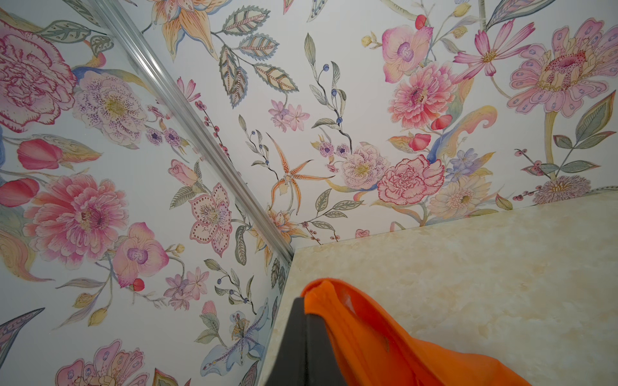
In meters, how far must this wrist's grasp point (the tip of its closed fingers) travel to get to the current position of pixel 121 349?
0.430

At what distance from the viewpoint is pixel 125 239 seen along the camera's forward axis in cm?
38.2

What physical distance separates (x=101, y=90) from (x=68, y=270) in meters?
0.299

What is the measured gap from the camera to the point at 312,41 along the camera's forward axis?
0.413 meters

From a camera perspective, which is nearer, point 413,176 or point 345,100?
point 345,100

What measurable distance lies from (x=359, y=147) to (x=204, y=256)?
1.432 ft

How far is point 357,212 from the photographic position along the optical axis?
0.620 meters

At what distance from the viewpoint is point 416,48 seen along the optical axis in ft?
1.259

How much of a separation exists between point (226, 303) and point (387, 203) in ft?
1.561

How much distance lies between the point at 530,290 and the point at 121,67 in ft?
2.932

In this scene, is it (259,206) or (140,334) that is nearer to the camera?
(140,334)

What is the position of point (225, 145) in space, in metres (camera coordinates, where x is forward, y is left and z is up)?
(0.588, 0.219, 0.108)

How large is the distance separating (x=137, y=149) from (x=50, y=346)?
0.308 m

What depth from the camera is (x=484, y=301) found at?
41.6cm

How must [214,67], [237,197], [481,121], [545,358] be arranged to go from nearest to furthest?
1. [545,358]
2. [481,121]
3. [214,67]
4. [237,197]

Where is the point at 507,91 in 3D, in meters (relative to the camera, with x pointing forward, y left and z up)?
(0.391, -0.364, 0.163)

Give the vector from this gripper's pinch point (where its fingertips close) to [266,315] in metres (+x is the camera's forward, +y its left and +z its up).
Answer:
(0.543, 0.118, -0.300)

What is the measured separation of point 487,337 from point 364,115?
17.49 inches

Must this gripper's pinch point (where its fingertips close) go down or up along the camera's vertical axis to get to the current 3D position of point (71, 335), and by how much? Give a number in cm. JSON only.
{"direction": "down", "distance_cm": 14.3}

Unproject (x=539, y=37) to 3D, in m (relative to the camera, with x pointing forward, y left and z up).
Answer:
(0.343, -0.371, 0.224)

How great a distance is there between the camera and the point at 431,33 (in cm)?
36.8

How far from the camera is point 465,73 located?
38.9cm

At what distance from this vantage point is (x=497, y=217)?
0.524 meters

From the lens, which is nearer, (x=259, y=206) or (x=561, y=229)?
(x=561, y=229)

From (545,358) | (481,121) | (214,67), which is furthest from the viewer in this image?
(214,67)

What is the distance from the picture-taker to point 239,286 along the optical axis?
578 mm

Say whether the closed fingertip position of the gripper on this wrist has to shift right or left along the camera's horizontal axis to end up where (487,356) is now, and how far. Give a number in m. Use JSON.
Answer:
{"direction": "right", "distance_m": 0.297}
